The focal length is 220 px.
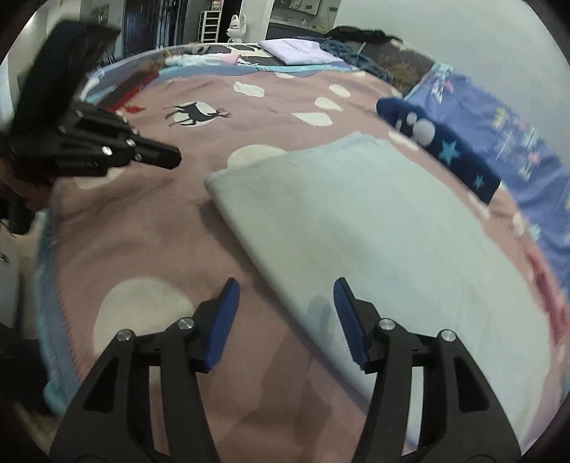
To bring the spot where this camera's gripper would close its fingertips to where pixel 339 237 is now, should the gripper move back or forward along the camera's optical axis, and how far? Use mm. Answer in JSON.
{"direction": "forward", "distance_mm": 28}

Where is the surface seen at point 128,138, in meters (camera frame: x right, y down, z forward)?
(-0.127, -0.071, 0.131)

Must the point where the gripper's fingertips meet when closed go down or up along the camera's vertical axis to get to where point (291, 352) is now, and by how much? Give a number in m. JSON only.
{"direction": "down", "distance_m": 0.033}

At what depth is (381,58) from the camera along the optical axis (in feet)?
3.001

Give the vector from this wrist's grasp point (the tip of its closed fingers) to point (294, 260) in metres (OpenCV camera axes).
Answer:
(0.004, -0.015, 0.007)

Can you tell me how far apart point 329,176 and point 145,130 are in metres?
0.261

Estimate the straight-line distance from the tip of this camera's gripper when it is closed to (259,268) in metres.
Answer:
0.020

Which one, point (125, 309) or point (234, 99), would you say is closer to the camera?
point (125, 309)

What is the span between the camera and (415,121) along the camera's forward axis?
40.9 cm

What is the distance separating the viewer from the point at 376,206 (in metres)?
0.191

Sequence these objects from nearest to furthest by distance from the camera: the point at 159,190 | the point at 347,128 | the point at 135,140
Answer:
the point at 135,140 → the point at 159,190 → the point at 347,128

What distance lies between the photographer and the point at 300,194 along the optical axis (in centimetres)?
17.0

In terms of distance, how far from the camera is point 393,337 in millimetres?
66

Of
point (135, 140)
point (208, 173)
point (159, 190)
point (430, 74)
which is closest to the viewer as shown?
point (135, 140)

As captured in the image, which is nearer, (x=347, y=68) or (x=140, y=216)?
(x=140, y=216)

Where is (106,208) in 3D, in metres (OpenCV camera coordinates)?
(-0.154, -0.015, 0.140)

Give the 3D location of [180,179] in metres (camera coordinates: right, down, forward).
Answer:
(-0.095, -0.042, 0.177)

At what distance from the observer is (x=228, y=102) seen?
338 millimetres

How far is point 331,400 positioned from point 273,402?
0.032m

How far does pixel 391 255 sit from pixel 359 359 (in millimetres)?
111

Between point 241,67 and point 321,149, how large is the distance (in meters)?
0.435

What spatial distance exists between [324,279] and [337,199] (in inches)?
2.93

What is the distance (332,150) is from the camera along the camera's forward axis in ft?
0.726

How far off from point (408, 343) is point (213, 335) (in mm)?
73

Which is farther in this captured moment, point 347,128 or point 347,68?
point 347,68

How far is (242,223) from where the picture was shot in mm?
140

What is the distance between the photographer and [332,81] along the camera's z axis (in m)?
0.575
